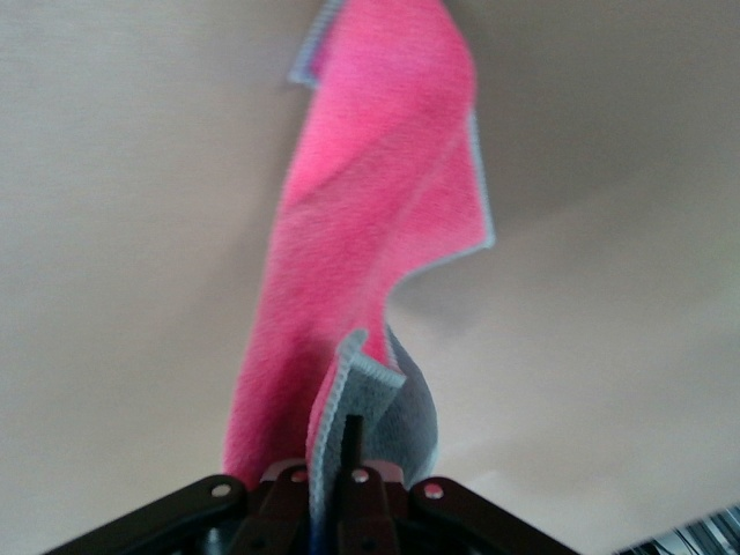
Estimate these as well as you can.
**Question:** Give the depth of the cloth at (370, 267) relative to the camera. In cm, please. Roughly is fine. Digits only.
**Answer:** 21

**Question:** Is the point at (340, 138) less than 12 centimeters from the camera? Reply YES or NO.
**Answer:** NO

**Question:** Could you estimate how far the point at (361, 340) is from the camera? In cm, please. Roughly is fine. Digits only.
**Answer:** 14

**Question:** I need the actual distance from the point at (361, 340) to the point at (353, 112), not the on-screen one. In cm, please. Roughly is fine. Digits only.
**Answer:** 10

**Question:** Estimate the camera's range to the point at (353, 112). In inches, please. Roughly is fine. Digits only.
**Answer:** 8

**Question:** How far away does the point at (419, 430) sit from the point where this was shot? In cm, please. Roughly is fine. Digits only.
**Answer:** 17

